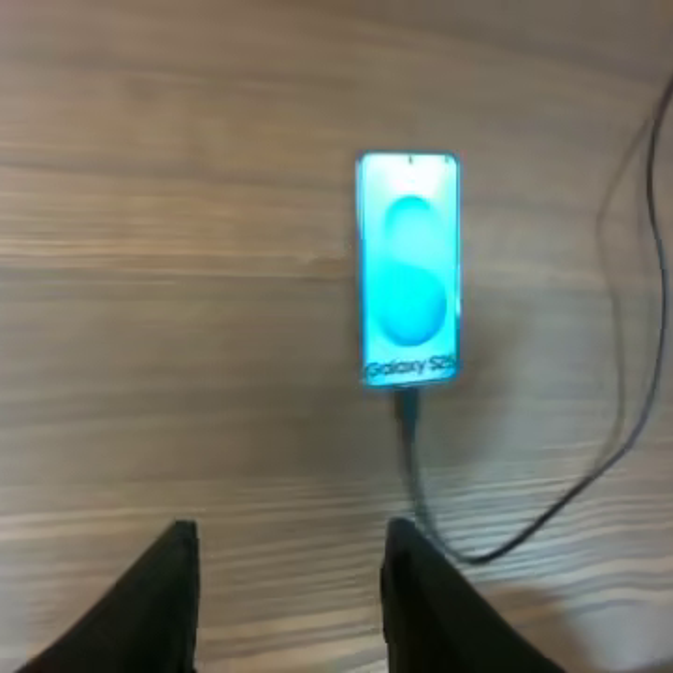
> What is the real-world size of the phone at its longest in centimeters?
14.4
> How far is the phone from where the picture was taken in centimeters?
37.3
